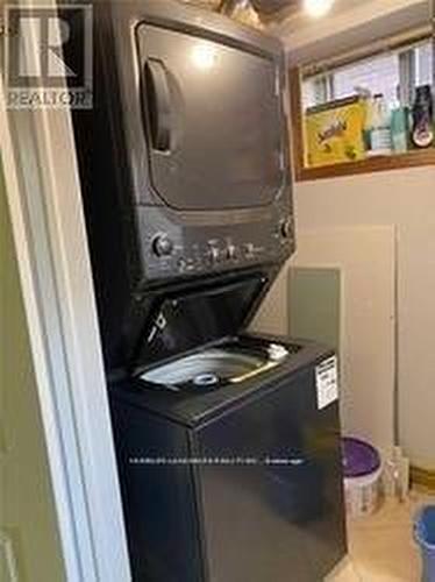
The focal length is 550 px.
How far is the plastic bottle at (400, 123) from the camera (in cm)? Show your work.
Edge pixels: (398, 84), (398, 153)
True span ≈ 31.6 cm
Span in pixels = 153 − 84 = 69 px
Distance from the camera = focal length × true span ÷ span in pixels = 550 × 31.6 ÷ 69 = 251.9 cm
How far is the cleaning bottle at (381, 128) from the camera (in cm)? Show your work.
Edge pixels: (380, 93), (380, 155)
True span ≈ 28.8 cm
Span in pixels = 155 − 93 = 62 px
Distance from the camera = focal length × true span ÷ span in pixels = 550 × 28.8 ÷ 62 = 255.5 cm
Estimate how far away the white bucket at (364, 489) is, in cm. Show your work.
Edge pixels: (380, 467), (347, 515)
True span ≈ 26.1 cm
Span in pixels = √((380 − 347)² + (515 − 467)²) = 58 px
Distance from the camera = focal length × true span ÷ span in pixels = 550 × 26.1 ÷ 58 = 247.5 cm
